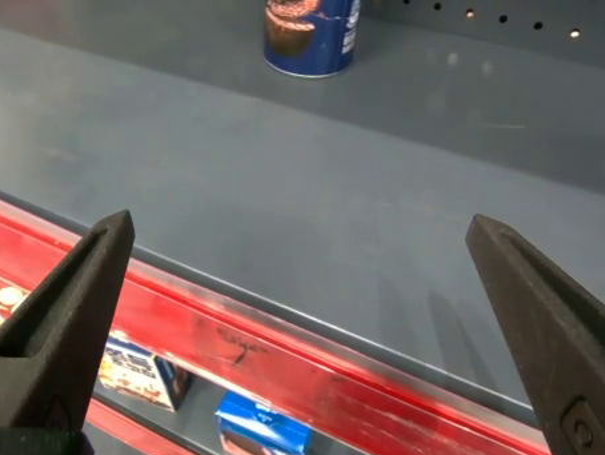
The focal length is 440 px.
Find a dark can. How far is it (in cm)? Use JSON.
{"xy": [311, 26], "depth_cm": 40.8}
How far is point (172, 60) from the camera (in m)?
0.45
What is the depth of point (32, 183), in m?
0.33
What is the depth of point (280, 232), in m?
0.30
